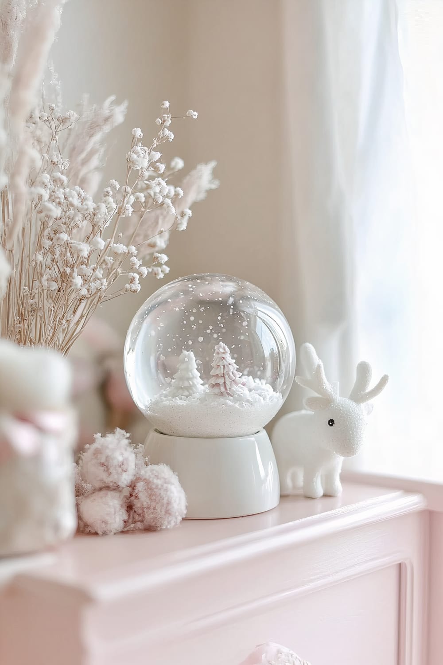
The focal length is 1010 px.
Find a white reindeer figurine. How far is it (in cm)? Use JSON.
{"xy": [323, 429], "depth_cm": 61.5}
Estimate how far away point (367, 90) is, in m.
0.67
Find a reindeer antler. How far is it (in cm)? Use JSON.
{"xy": [314, 373], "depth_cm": 62.3}
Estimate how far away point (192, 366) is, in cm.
59.6
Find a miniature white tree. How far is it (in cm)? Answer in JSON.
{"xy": [224, 373], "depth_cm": 59.4}
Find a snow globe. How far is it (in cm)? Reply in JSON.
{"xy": [212, 389], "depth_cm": 59.3}
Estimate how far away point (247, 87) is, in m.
0.76
